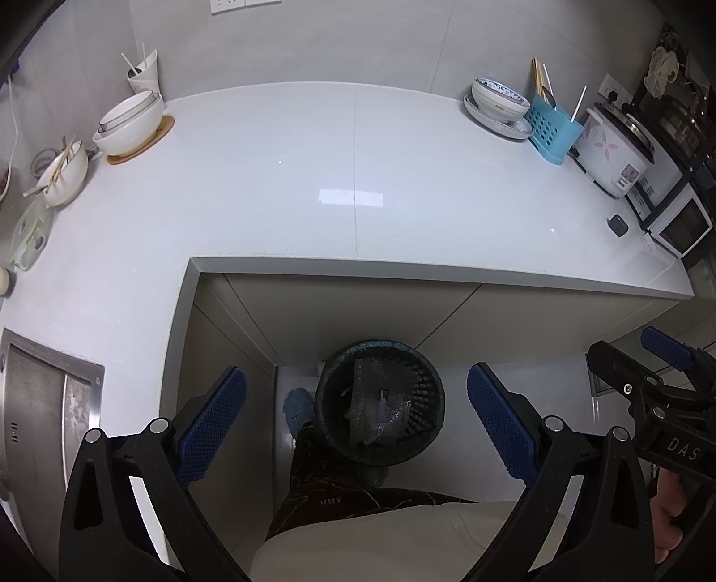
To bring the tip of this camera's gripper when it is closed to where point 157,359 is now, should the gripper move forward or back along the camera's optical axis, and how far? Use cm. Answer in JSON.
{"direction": "forward", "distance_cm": 10.7}

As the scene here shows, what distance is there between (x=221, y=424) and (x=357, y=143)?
0.45 metres

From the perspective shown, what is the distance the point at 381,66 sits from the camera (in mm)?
504

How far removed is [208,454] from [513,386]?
1.35 metres

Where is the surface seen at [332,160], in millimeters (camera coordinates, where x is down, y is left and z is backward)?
(-205, 34, -389)

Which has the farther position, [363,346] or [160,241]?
[363,346]

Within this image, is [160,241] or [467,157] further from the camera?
[467,157]

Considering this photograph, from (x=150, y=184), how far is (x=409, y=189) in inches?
17.07

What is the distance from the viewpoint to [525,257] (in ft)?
1.13

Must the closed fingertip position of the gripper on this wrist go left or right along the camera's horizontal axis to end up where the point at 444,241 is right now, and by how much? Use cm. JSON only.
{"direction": "right", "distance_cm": 11.4}

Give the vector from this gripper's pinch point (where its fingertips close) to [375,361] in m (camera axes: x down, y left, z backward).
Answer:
(0.128, -0.050, -0.524)

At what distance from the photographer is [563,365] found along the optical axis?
115.2 centimetres

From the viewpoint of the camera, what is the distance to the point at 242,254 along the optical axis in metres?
0.30

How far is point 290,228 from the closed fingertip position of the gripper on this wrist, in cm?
23.8

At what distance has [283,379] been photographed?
100.4cm

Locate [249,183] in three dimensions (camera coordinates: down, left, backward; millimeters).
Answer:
(-161, 153, -356)

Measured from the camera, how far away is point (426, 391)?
2.023ft

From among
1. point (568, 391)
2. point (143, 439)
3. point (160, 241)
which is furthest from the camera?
point (568, 391)

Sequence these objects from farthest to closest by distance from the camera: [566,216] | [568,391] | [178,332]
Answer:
[568,391]
[566,216]
[178,332]

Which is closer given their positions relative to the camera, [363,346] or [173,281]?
[173,281]

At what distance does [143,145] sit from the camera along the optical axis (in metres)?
0.39

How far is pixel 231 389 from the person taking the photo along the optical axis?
0.318 ft

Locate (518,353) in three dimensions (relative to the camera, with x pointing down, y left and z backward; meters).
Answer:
(0.216, -0.599, -0.864)

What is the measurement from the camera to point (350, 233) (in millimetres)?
328

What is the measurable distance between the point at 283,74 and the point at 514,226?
0.64 meters

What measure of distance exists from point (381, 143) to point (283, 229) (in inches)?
9.67

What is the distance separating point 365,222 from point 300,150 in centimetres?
18.4
